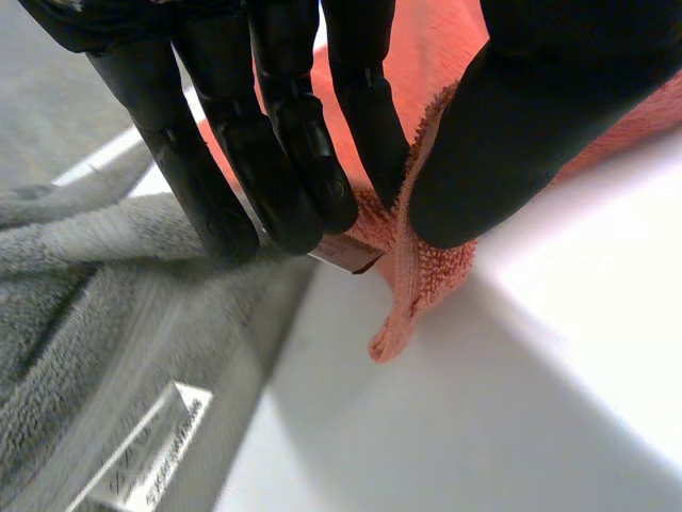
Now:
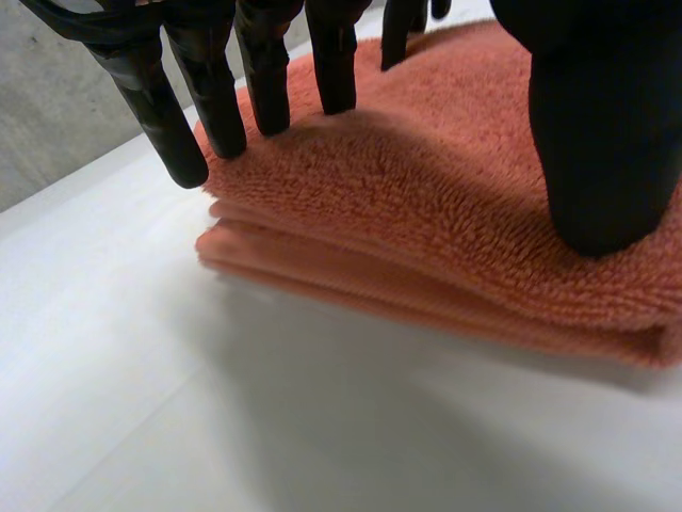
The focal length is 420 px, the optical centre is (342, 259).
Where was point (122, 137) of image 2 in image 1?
out of view
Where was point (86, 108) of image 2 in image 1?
out of view
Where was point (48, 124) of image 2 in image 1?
out of view
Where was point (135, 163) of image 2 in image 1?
out of view
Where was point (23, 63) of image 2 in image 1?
out of view
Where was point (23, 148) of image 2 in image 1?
out of view
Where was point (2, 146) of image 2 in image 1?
out of view
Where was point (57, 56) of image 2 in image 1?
out of view
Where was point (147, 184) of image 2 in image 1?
out of view
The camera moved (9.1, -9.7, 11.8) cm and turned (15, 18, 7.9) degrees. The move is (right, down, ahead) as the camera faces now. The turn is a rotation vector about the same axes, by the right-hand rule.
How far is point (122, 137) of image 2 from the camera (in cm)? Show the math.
In image 1: out of view, so can't triangulate
Depth ≈ 60.5 cm
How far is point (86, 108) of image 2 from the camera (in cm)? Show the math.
In image 1: out of view, so can't triangulate
Depth ≈ 56.8 cm
